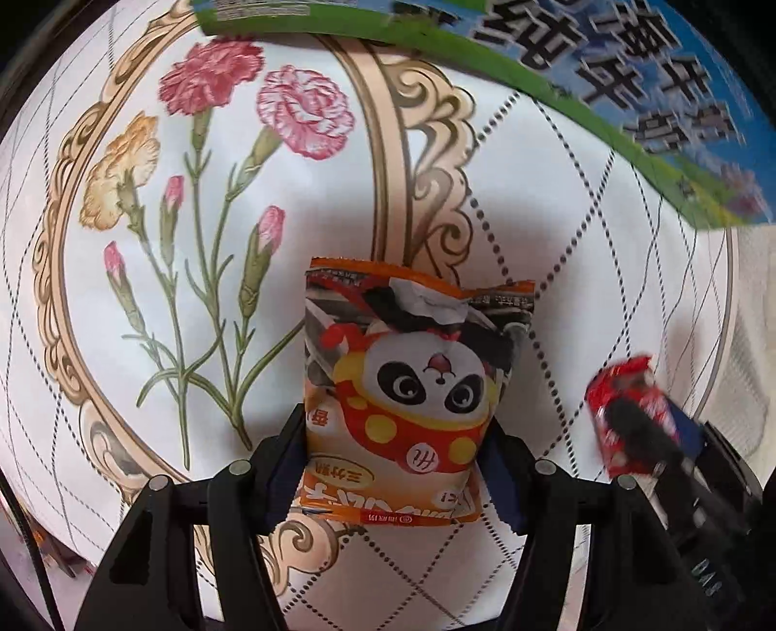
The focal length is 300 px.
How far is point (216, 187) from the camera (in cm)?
10.3
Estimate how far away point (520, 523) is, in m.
0.062
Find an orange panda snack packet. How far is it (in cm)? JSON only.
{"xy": [411, 358], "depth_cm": 9.0}
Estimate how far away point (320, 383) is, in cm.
9.3
